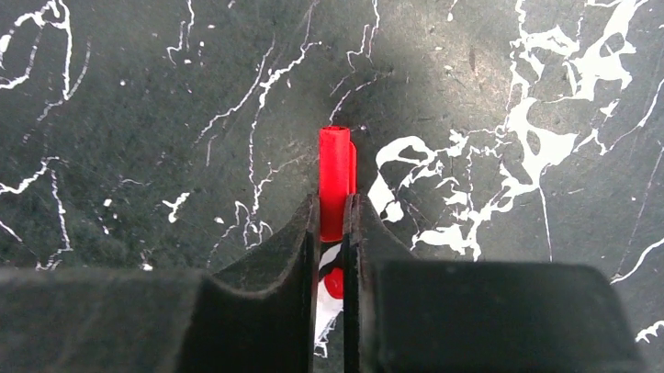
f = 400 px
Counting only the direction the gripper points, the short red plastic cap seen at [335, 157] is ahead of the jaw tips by 0.6 centimeters.
